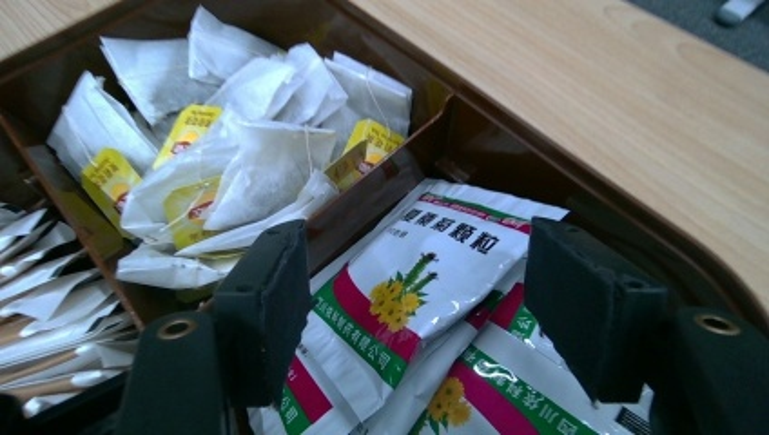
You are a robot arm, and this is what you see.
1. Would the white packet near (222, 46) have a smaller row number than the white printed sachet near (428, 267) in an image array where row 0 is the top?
Yes.
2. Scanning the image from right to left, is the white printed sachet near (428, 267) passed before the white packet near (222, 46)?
Yes.
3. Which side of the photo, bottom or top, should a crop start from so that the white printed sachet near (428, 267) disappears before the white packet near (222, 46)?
Bottom.
